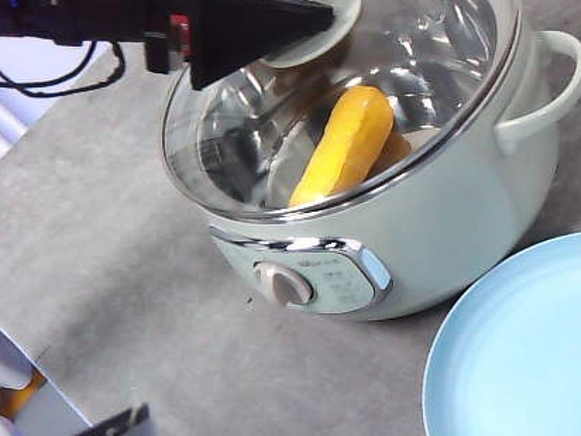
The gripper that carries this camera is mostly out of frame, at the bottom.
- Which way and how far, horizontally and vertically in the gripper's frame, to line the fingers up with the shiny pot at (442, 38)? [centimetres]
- The sideways and vertical offset from the gripper's axis to the shiny pot at (442, 38) is 4.3 cm right and 8.0 cm up.
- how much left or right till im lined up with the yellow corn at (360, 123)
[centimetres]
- Laterally, the yellow corn at (360, 123) lies away from the gripper tips by 1.3 cm left.
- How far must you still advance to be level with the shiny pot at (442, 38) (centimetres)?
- Depth-wise, along the approach, the shiny pot at (442, 38) lies in front of the fingers by 35.6 cm.
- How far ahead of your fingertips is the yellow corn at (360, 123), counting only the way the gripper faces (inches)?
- The fingertips would draw even with the yellow corn at (360, 123) after a forward move of 13.1 in.
